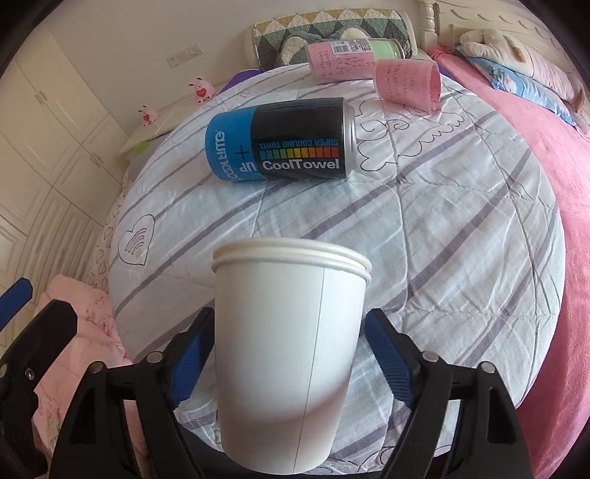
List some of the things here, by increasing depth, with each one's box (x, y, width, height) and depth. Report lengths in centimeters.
1. black and blue can: [205, 98, 150, 83]; 13.5 cm
2. pink cup: [374, 59, 67, 54]; 15.7 cm
3. pink pig figurine: [188, 77, 27, 27]; 92.7 cm
4. pink pig figurine: [138, 105, 20, 22]; 111.6 cm

